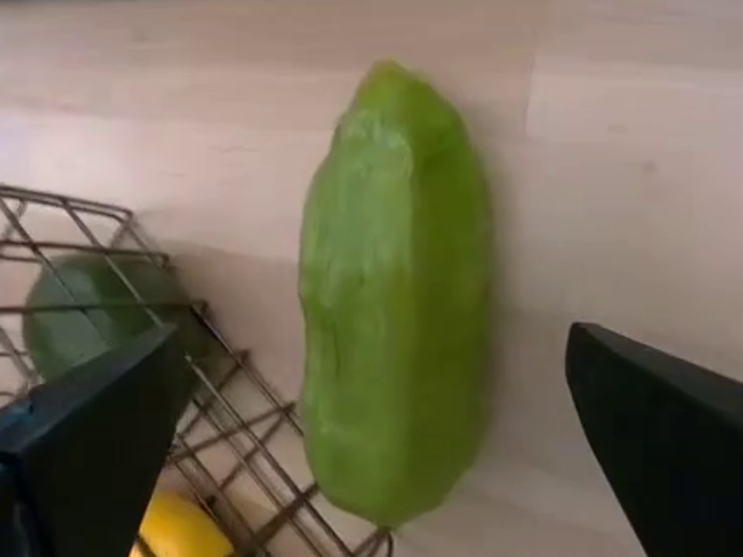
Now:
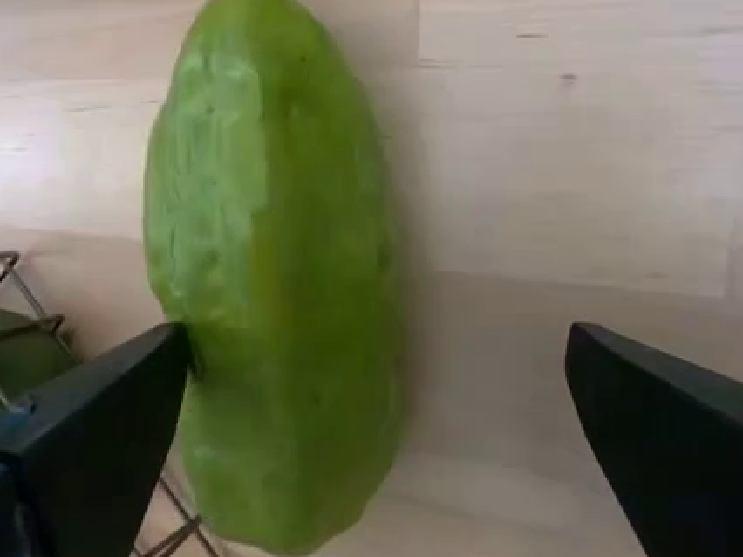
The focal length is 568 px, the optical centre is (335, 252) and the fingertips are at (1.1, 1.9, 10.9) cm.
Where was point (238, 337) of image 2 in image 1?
[375, 343]
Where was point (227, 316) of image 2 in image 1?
[368, 326]
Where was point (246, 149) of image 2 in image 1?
[396, 201]
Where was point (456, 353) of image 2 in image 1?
[533, 375]
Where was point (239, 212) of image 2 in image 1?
[388, 247]
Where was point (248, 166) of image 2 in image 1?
[397, 214]
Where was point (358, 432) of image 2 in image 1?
[458, 426]
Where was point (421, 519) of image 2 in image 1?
[492, 514]
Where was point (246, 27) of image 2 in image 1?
[401, 108]
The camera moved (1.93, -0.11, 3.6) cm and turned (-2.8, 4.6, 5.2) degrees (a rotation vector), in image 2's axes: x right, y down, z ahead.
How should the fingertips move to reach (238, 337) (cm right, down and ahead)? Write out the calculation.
In image 1: (375, 343)
Lens distortion: small
With the camera's turn undone = (375, 343) rotated by (2.8, -4.6, -5.2) degrees = (336, 313)
Shift in x = 336 − 238 = 98 px
Pixels from centre = 336 − 335 = 1 px
Depth = (focal length × move right − pixels from centre × move ahead) ÷ shift = (568 × 1.93 − 1 × 3.6) ÷ 98 = (1096.24 − 3.6) ÷ 98 = 1092.64 ÷ 98 = 11.1 cm
Right of the camera = (x − centre x) × depth ÷ focal length = (238 − 335) × 11.1 ÷ 568 = -1.9 cm
Down from the camera = (y − centre y) × depth ÷ focal length = (337 − 252) × 11.1 ÷ 568 = 1.7 cm
Offset = (right, down, depth) − fingertips = (-1.9, 1.7, 11.1) − (1.1, 1.9, 10.9) = (-3.0, -0.2, 0.2) cm
Would the fingertips close on that exact spot? maybe
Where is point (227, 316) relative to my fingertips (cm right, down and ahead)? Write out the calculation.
In image 1: (368, 326)
Lens distortion: small
With the camera's turn undone = (368, 326) rotated by (2.8, -4.6, -5.2) degrees = (328, 297)
Shift in x = 328 − 227 = 101 px
Pixels from centre = 328 − 335 = -7 px
Depth = (focal length × move right − pixels from centre × move ahead) ÷ shift = (568 × 1.93 − (-7) × 3.6) ÷ 101 = (1096.24 − (-25.2)) ÷ 101 = 1121.44 ÷ 101 = 11.1 cm
Right of the camera = (x − centre x) × depth ÷ focal length = (227 − 335) × 11.1 ÷ 568 = -2.1 cm
Down from the camera = (y − centre y) × depth ÷ focal length = (316 − 252) × 11.1 ÷ 568 = 1.3 cm
Offset = (right, down, depth) − fingertips = (-2.1, 1.3, 11.1) − (1.1, 1.9, 10.9) = (-3.2, -0.6, 0.2) cm
Would the fingertips close on that exact spot? maybe
